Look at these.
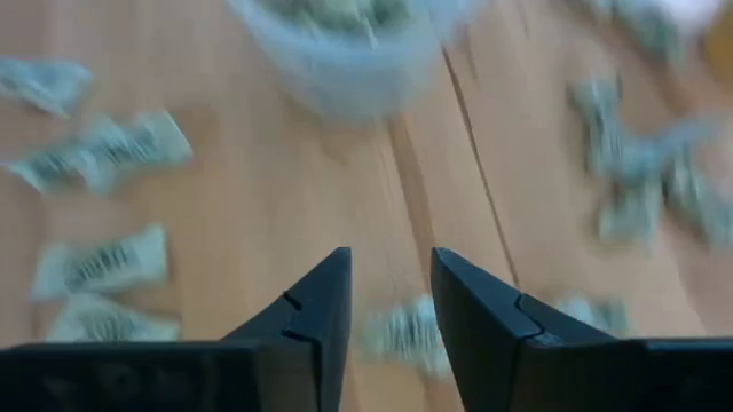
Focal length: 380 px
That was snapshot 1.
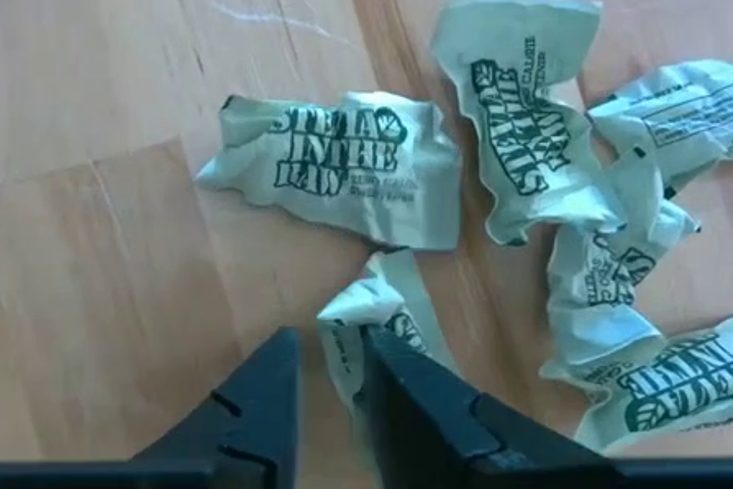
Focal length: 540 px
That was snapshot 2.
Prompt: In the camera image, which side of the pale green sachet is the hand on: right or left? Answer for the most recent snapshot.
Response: left

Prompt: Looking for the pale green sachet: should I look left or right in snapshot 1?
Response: left

